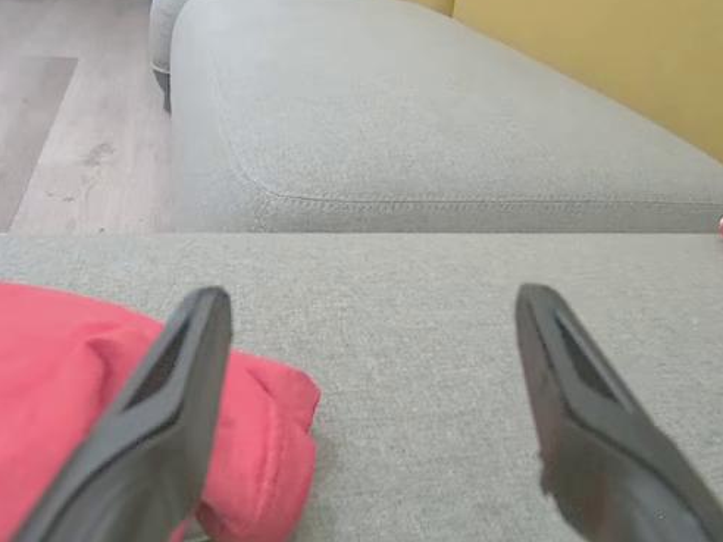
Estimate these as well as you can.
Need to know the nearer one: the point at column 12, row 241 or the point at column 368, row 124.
The point at column 12, row 241.
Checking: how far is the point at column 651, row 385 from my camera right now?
29.6 cm.
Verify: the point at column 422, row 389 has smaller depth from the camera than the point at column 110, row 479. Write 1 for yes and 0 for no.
0
